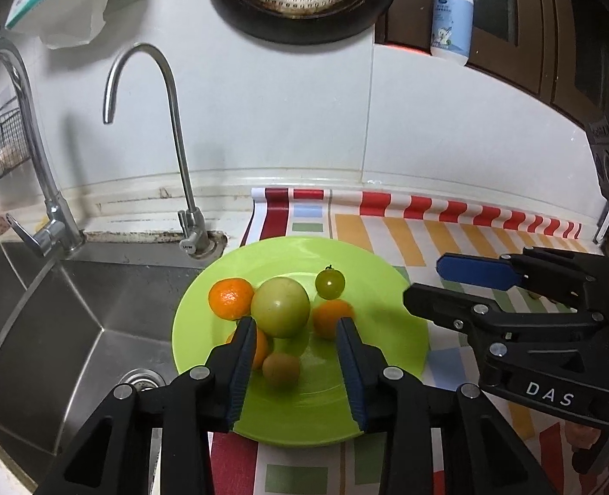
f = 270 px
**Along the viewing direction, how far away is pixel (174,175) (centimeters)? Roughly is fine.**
37 cm

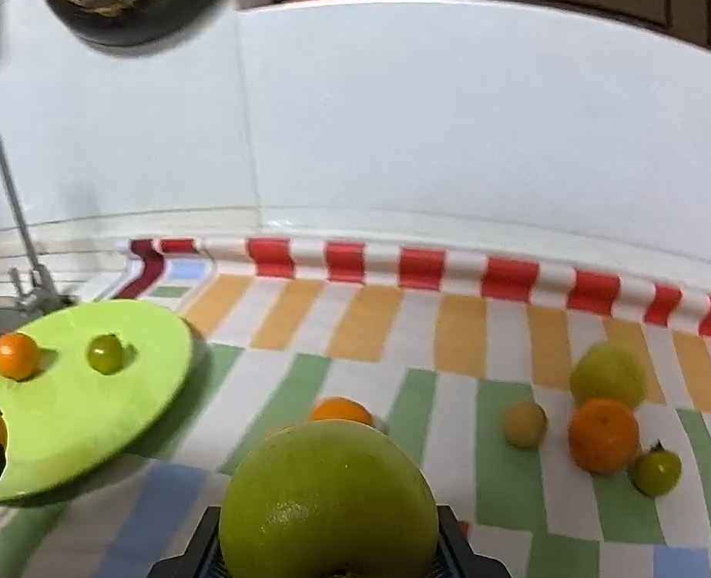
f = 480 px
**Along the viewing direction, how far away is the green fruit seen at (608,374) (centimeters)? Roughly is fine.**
25 cm

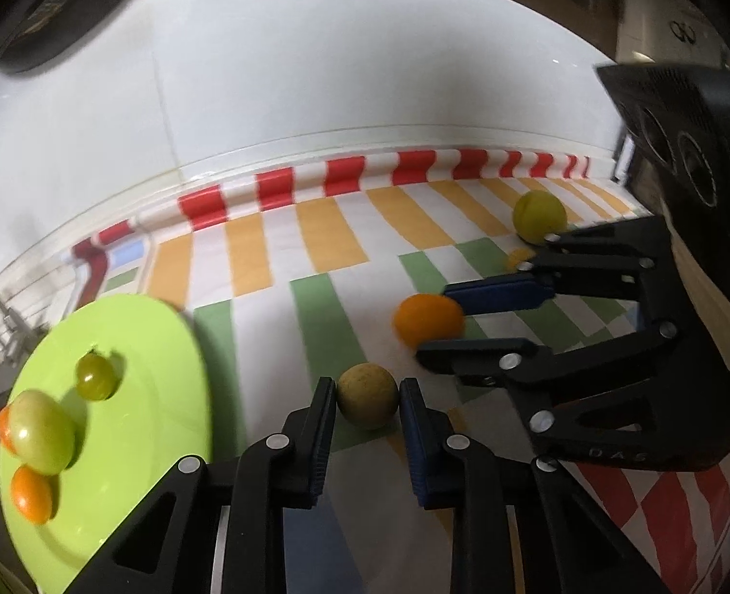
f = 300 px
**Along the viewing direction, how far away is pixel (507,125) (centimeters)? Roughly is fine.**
30 cm

